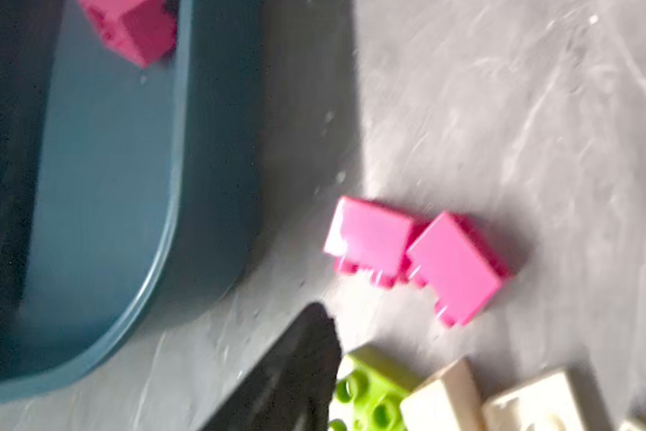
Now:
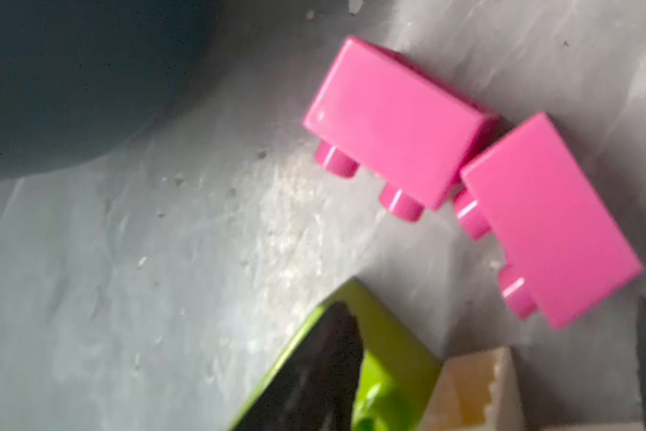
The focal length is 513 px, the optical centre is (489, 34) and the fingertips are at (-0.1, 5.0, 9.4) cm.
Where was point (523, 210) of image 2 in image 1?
[440, 264]
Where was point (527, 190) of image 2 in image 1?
[440, 252]
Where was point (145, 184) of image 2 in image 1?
[235, 323]
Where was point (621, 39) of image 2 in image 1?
[490, 153]
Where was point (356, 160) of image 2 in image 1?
[355, 263]
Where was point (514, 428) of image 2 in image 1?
[466, 395]
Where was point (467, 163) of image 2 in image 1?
[409, 246]
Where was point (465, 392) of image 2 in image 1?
[433, 381]
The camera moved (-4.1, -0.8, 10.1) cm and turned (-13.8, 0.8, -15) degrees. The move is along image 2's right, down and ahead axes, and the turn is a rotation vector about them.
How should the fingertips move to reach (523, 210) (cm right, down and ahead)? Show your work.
In image 1: (440, 264)
Lens distortion: small
Corrected for the turn = (440, 264) rotated by (13.8, -0.8, 15) degrees = (398, 110)
Shift in x = 398 - 523 = -125 px
Pixels from centre = 398 - 489 = -91 px
Depth = (focal length * move right - pixels from centre * move ahead) / shift = (513 * (-4.1) - (-91) * 10.1) / (-125) = (-2103.3 - (-919.1)) / (-125) = -1184.2 / (-125) = 9.5 cm
Right of the camera = (x - centre x) * depth / focal length = (523 - 489) * 9.5 / 513 = 0.6 cm
Down from the camera = (y - centre y) * depth / focal length = (210 - 34) * 9.5 / 513 = 3.3 cm
From the fingertips = (right, down, depth) - fingertips = (0.6, 3.3, 9.5) - (-0.1, 5.0, 9.4) = (0.7, -1.7, 0.1) cm
Would the fingertips close on that exact spot? maybe
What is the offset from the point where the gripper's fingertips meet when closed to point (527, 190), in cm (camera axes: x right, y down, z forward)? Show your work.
In image 1: (440, 252)
Lens distortion: small
Corrected for the turn = (440, 252) rotated by (13.8, -0.8, 15) degrees = (400, 100)
Shift in x = 400 - 527 = -127 px
Pixels from centre = 400 - 489 = -89 px
Depth = (focal length * move right - pixels from centre * move ahead) / shift = (513 * (-4.1) - (-89) * 10.1) / (-127) = (-2103.3 - (-898.9)) / (-127) = -1204.4 / (-127) = 9.5 cm
Right of the camera: about 0.7 cm
Down from the camera: about 2.7 cm
From the fingertips = (right, down, depth) - fingertips = (0.7, 2.7, 9.5) - (-0.1, 5.0, 9.4) = (0.8, -2.3, 0.1) cm
Would the fingertips close on that exact spot? no
